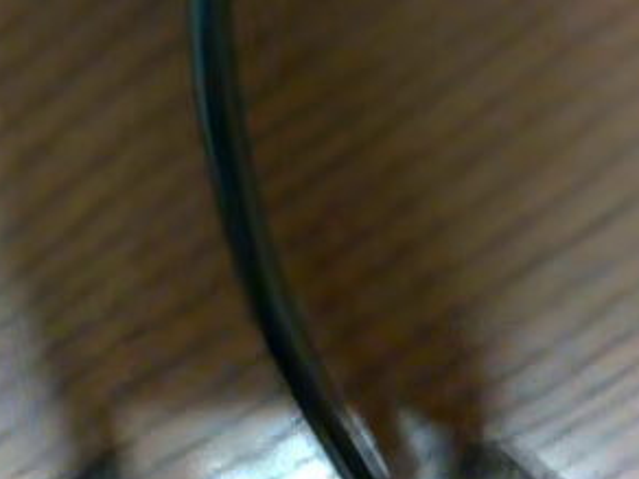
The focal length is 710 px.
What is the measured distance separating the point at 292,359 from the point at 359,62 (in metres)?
0.037

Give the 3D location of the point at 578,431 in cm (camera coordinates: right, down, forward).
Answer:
(3.4, 2.6, 9.5)

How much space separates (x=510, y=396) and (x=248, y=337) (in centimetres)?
3.5

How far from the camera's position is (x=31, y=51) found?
77 millimetres

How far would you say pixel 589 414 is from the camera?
0.094 m

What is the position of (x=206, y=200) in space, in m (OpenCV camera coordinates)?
(-0.013, -0.005, 0.083)

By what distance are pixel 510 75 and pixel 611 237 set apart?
2.4cm

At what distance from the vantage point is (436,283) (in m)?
0.087

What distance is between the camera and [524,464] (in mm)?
95

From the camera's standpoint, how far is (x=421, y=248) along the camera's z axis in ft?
0.281

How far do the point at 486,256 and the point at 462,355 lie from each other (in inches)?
0.52

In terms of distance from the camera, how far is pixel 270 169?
0.269ft

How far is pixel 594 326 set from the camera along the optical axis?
91 millimetres

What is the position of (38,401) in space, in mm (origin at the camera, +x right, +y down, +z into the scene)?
(-37, 21, 90)

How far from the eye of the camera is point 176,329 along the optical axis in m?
0.087

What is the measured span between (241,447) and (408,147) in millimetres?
44

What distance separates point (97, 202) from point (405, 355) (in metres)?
0.042

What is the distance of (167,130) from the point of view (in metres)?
0.080
